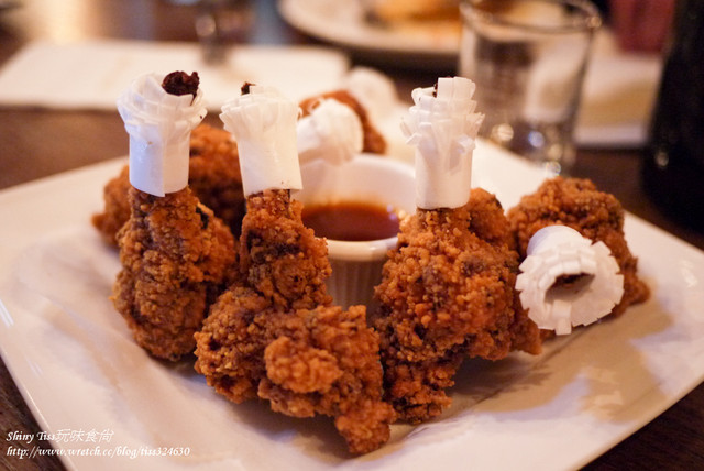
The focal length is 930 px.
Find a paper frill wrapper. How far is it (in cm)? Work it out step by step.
Location: (443, 141)
Edge pixels: (440, 207), (446, 77)
Size in pixels = √((446 − 440)² + (207 − 77)²) = 130 px
True size ≈ 4.3 cm
Depth = focal length × true size / size in pixels = 930 × 4.3 / 130 = 30.8 cm
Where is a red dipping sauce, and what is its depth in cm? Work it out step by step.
Location: (351, 221)
Edge pixels: (303, 218), (398, 223)
Size in pixels = √((398 − 303)² + (223 − 218)²) = 95 px
True size ≈ 4.0 cm
Depth = focal length × true size / size in pixels = 930 × 4.0 / 95 = 39.2 cm
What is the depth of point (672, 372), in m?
0.318
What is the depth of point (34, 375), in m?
0.309
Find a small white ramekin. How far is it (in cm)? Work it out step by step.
Location: (362, 189)
Edge pixels: (351, 305), (363, 154)
Size in pixels = √((363 − 351)² + (305 − 154)²) = 151 px
True size ≈ 6.4 cm
Depth = focal length × true size / size in pixels = 930 × 6.4 / 151 = 39.4 cm
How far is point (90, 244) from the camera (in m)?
0.384
